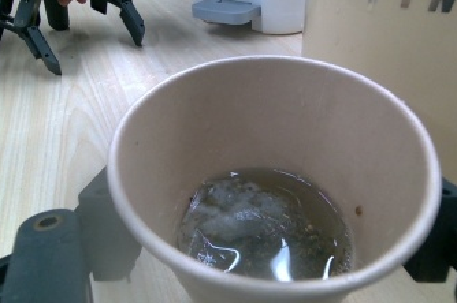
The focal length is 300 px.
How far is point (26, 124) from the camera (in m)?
0.217
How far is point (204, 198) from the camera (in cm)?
11.7
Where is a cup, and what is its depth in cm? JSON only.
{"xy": [289, 115], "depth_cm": 10.3}
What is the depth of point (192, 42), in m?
0.315
